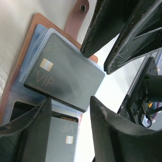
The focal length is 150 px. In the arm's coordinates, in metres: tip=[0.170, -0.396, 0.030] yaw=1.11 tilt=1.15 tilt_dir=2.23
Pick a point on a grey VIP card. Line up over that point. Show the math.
Grey VIP card: at (65, 72)
Going straight down, the gripper lands at: (65, 99)
Offset right in the picture ≈ -0.008 m
Offset up in the picture ≈ 0.027 m
Picture right, in the arm's axes = (cos(yaw), sin(yaw)) = (cos(1.11), sin(1.11)) = (0.445, 0.896)
Picture up, in the arm's axes = (-sin(yaw), cos(yaw)) = (-0.896, 0.445)
Move = offset right × picture right + offset up × picture up = -0.008 × (0.445, 0.896) + 0.027 × (-0.896, 0.445) = (-0.028, 0.005) m
Target = tip + move = (0.170, -0.396) + (-0.028, 0.005) = (0.142, -0.391) m
Length of the move = √((-0.028)² + 0.005²) = 0.028 m
Lined up before moving (within 0.02 m)? 0.028 ≥ 0.02, so no
